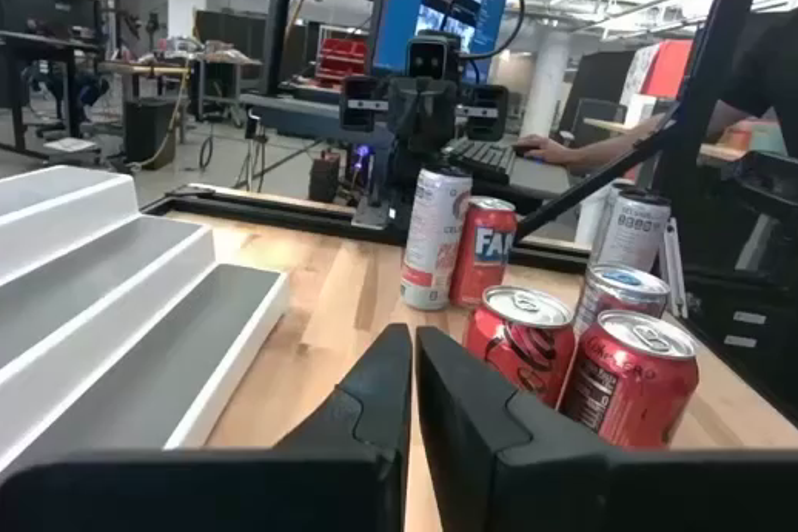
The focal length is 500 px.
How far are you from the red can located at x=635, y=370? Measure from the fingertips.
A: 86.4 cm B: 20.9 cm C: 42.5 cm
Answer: B
